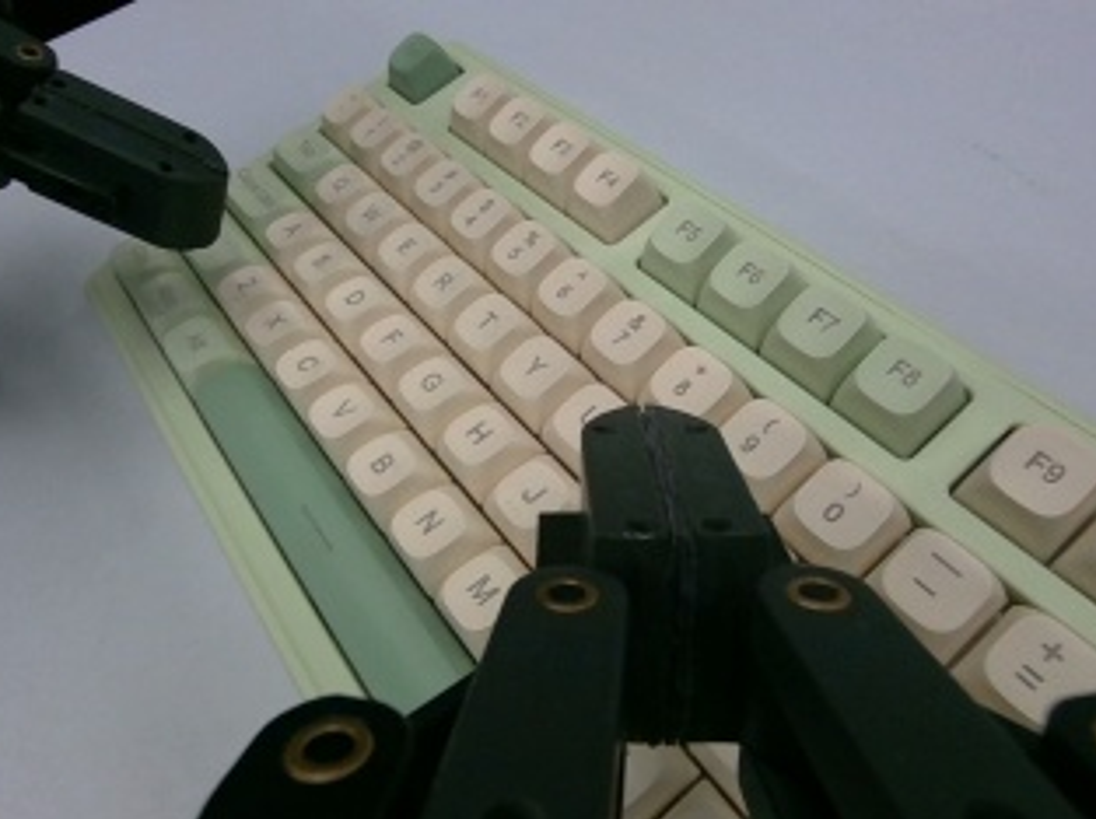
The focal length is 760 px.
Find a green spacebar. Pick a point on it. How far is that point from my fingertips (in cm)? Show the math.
Where the fingertips would meet: at (636, 463), depth ≈ 11.2 cm
Green spacebar: at (404, 652), depth ≈ 13.8 cm
Forward = object depth − fingertip depth = 13.8 − 11.2 = 2.6 cm
Right of the fingertips ≈ -4.0 cm
Down from the fingertips ≈ 3.6 cm
Total distance = √(forward² + right² + down²) = √(2.6² + (-4.0)² + 3.6²) = 6.0 cm
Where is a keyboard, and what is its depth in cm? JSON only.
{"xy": [470, 278], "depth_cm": 18.4}
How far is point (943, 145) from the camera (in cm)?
22.7
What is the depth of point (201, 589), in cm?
18.5
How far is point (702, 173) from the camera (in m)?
0.24
